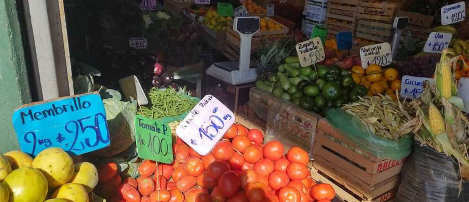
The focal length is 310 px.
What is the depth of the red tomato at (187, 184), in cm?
202.0
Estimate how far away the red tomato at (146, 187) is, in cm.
200.2
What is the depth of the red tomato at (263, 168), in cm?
205.3
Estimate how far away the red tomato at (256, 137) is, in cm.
245.1
